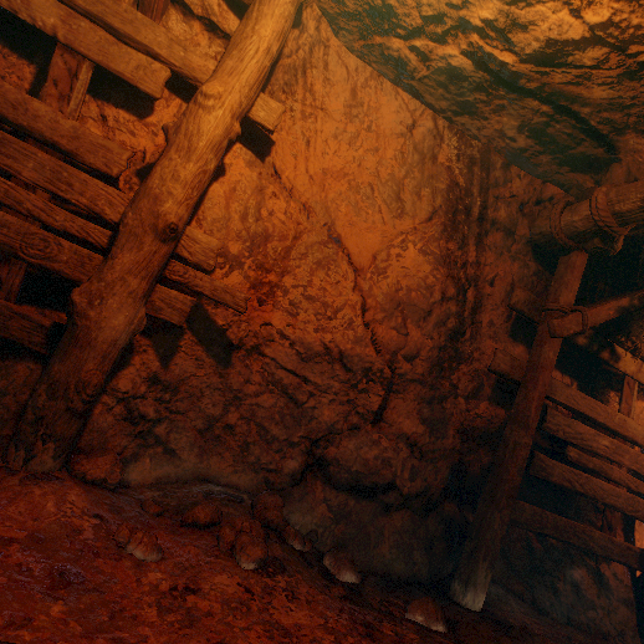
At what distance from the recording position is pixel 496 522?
3.56 metres

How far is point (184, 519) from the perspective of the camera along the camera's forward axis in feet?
9.06

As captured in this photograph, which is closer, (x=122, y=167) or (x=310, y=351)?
(x=122, y=167)

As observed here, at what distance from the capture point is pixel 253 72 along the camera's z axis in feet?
10.3

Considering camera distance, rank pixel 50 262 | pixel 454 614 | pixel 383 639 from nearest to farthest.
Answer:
1. pixel 383 639
2. pixel 50 262
3. pixel 454 614

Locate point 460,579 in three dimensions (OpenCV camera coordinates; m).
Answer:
(1.30, 2.40, 3.54)

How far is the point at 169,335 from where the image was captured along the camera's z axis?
3.31 m

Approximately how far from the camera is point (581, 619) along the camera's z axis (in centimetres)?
405

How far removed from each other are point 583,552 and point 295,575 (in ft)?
12.3

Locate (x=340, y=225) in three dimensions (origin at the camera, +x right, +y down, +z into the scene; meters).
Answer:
(0.20, -0.98, 4.09)

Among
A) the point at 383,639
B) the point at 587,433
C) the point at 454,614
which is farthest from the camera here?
the point at 587,433

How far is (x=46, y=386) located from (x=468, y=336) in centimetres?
378

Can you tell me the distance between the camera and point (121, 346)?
2784mm

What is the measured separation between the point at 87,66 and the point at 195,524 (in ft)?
11.1

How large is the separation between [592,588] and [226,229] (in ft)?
17.8

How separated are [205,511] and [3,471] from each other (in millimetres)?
1211

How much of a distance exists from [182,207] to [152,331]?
0.99 metres

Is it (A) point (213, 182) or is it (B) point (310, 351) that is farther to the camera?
(B) point (310, 351)

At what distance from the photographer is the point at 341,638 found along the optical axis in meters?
2.10

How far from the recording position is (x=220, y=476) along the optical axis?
3624mm

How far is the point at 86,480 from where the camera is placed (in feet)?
8.71

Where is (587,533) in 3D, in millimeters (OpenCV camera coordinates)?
(2916, 2327, 4099)
